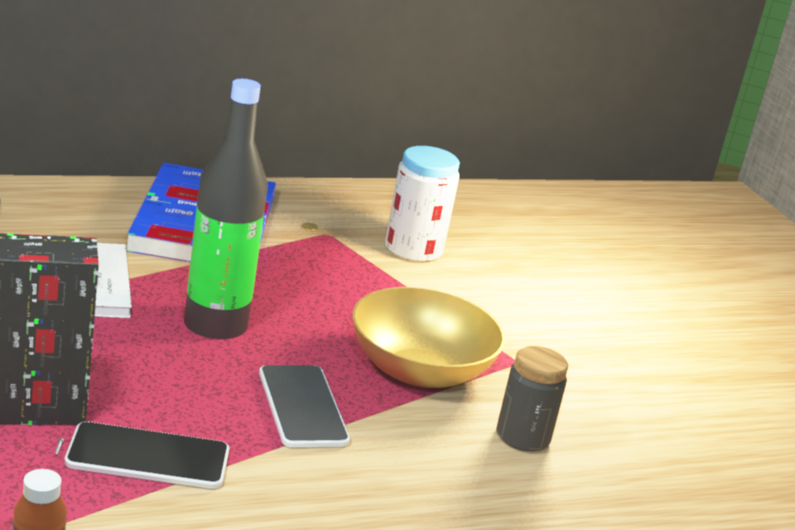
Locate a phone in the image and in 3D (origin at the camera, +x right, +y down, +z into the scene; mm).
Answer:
(303,407), at (-101, 153, 1491)

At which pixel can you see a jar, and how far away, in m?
(532, 398), 1.468 m

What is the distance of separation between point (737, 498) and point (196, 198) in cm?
81.5

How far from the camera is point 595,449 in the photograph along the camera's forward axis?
1.532m

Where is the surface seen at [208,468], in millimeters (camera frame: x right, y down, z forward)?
(-187, 201, 1365)

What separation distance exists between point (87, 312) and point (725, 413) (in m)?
0.769

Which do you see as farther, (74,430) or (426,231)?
(426,231)

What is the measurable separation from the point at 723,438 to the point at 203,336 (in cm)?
61.3

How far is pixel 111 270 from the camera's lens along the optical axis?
1.673m

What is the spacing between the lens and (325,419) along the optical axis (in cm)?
147.7

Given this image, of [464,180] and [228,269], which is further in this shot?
[464,180]

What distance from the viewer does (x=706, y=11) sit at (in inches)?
89.92

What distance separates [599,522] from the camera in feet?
4.632

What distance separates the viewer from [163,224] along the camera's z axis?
70.21 inches

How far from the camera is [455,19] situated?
2.130 m

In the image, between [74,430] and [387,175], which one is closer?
[74,430]

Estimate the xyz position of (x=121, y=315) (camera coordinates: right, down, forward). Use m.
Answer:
(-0.321, 0.059, 1.609)

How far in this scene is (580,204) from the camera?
7.028 ft

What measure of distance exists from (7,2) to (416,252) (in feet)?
2.135
